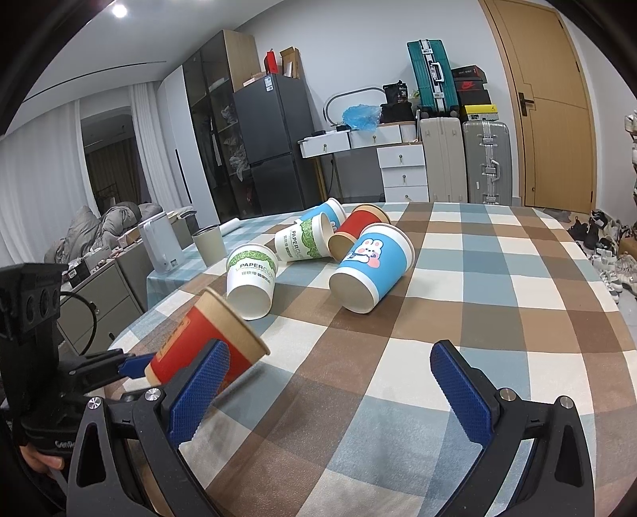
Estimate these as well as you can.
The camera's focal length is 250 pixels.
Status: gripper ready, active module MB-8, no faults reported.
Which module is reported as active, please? Module MB-8
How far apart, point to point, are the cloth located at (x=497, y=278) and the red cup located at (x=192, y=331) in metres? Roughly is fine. ~0.33 meters
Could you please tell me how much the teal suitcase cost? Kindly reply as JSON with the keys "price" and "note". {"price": null, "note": "I'm sorry, the price can't be determined from the photo."}
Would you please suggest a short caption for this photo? Paper cups on a checkered tablecloth
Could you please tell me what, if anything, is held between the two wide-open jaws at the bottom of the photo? Nothing is held between those two open jaws.
